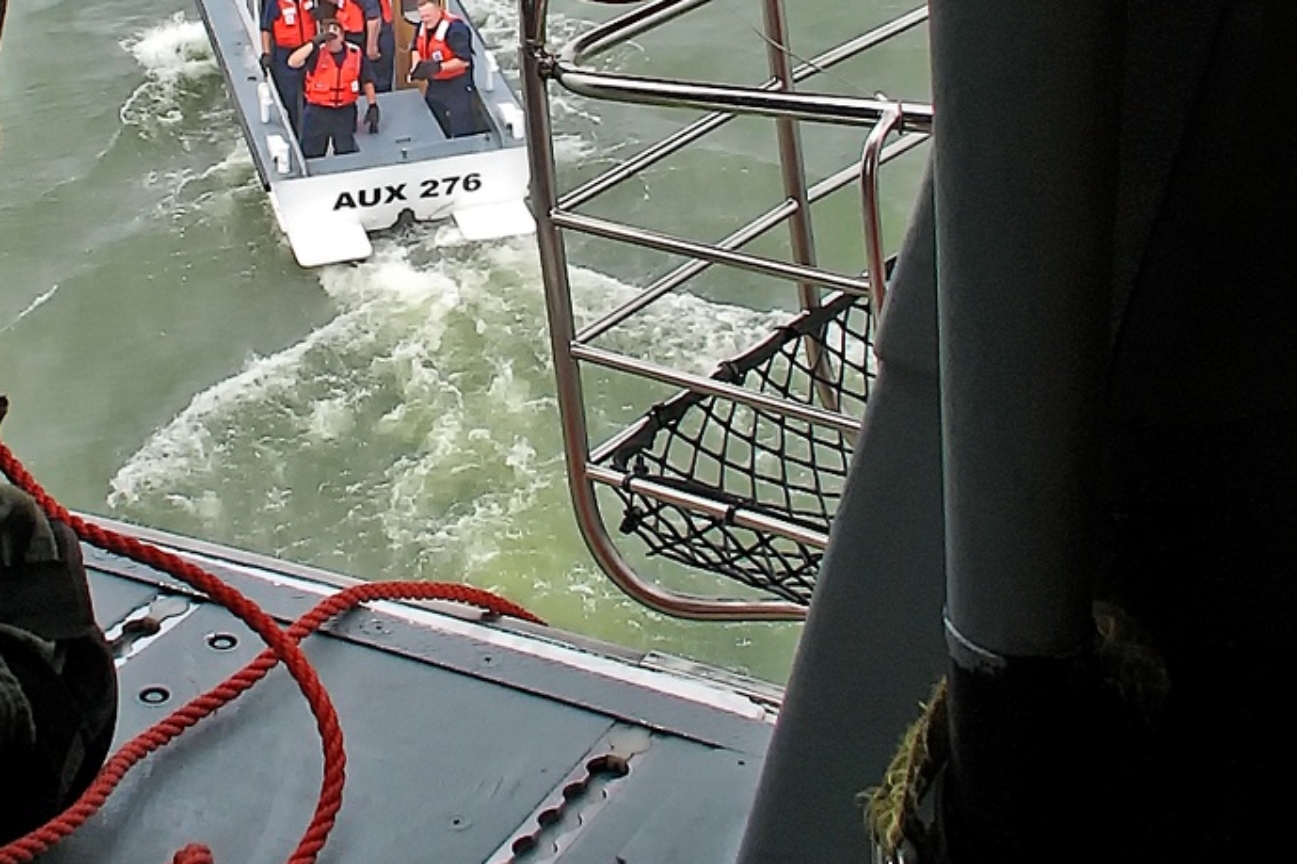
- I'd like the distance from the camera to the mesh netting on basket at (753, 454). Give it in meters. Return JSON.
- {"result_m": 3.716}
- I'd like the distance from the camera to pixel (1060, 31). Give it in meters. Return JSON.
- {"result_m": 3.151}
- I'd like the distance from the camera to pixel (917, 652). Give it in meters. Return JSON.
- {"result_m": 3.284}
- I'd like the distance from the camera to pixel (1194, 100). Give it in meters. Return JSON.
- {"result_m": 3.182}
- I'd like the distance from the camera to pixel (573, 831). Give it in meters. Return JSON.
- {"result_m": 3.373}
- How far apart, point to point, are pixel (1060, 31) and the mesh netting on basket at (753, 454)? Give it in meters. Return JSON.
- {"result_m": 0.758}
